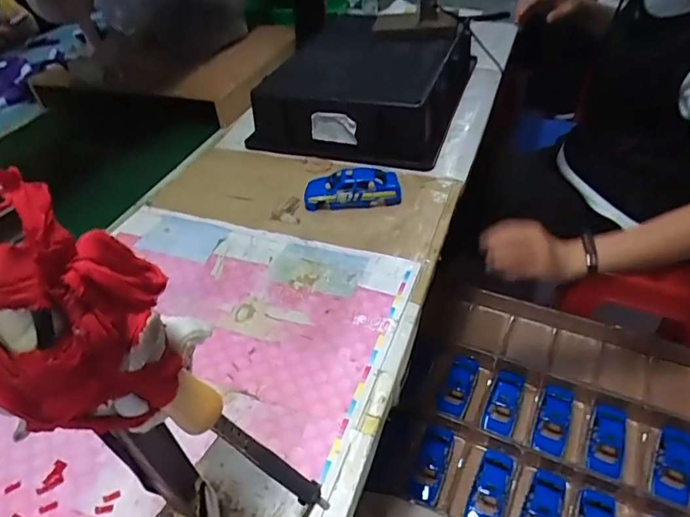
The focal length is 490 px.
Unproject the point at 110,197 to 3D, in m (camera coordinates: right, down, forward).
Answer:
(-0.584, -0.151, 1.231)

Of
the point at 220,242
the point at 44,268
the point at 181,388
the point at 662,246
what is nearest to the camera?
the point at 44,268

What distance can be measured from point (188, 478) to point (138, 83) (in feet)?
2.490

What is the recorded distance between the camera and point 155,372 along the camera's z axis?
0.212 metres

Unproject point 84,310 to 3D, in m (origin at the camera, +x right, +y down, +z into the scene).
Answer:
(-0.093, 0.019, 0.176)

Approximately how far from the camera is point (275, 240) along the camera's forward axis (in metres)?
0.627

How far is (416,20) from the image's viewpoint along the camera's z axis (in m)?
1.059

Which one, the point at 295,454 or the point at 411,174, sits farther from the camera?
the point at 411,174

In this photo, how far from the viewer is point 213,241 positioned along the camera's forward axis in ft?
2.080

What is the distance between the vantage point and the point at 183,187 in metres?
0.741

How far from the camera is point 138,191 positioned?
1185 millimetres

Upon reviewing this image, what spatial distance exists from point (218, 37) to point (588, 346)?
1.006 metres

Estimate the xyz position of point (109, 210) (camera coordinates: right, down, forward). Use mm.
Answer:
(-610, -123, 1279)

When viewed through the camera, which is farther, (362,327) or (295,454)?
(362,327)

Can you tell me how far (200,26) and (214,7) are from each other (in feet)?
0.188

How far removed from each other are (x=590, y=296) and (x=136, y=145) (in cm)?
103.5

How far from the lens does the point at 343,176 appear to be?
2.195 feet

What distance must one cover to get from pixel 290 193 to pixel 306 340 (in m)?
0.285

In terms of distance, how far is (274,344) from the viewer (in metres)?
0.507

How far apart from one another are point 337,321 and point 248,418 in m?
0.135

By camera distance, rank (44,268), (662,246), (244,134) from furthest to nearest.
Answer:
(244,134) → (662,246) → (44,268)

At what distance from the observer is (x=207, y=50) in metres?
1.084

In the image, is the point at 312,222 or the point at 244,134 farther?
the point at 244,134
